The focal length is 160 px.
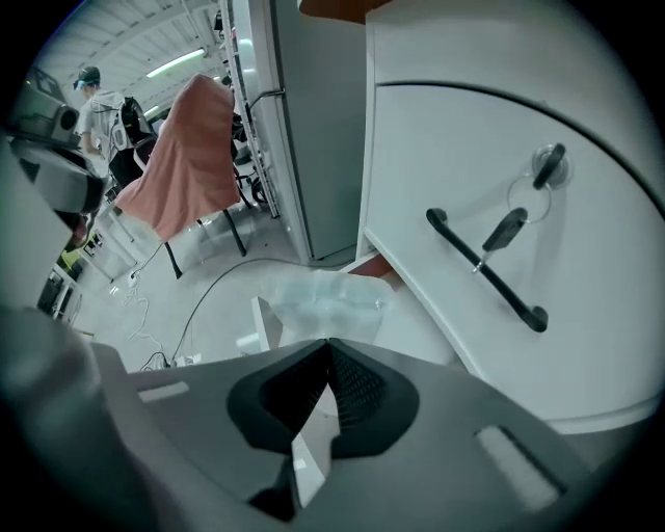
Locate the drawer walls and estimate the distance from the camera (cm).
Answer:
(264, 320), 21.1 cm

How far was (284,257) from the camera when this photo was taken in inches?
34.15

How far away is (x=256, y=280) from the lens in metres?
0.780

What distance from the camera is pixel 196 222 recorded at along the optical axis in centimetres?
119.2

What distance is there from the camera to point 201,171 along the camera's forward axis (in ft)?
1.675

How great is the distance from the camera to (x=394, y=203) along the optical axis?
152 mm

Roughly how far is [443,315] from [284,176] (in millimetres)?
511

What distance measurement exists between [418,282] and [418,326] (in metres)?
0.180

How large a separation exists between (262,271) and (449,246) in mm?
846

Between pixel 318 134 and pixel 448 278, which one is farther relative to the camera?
pixel 318 134

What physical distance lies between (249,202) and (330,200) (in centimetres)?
110.6

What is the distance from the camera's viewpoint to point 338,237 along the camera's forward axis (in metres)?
0.744

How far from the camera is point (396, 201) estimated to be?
0.485ft

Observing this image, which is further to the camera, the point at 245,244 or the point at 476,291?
the point at 245,244

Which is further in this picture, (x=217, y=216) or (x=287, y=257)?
(x=217, y=216)

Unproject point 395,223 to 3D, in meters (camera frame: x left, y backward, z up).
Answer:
(-0.072, -0.164, 0.044)

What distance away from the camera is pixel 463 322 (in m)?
0.113

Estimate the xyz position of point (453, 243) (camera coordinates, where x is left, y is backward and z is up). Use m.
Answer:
(-0.083, -0.090, 0.014)
